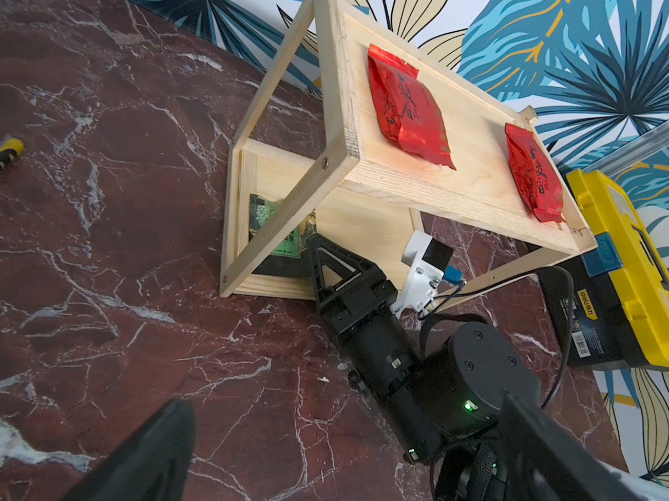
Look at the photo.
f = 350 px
the red tea bag at (410,120) distance (gripper tips): 0.191 meters
